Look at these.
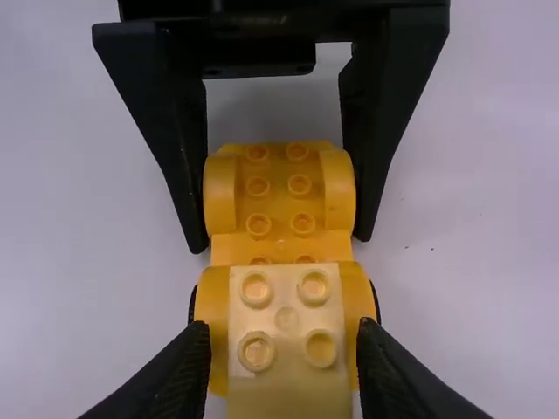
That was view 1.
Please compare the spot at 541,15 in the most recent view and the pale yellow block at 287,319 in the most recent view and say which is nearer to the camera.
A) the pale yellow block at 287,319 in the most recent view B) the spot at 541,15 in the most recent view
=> A
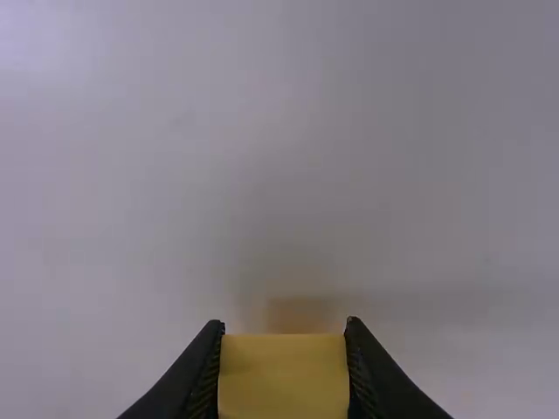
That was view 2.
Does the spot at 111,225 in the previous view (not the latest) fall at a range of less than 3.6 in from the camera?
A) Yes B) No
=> B
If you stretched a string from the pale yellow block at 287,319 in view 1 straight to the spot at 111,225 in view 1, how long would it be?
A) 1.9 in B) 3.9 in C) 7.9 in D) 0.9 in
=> B
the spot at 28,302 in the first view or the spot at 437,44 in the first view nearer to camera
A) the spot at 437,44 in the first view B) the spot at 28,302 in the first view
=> A
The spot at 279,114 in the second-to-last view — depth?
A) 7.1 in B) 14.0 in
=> A
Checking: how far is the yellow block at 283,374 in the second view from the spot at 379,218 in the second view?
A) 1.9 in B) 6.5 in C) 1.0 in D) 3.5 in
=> A
